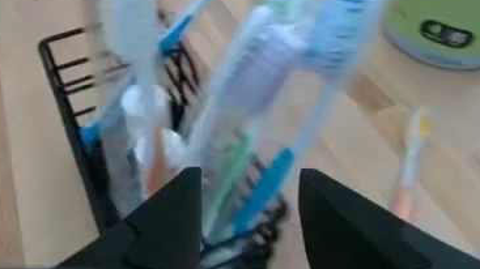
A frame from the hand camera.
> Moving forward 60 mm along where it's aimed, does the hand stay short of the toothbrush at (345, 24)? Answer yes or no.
no
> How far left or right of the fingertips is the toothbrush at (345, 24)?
right 2.9 cm
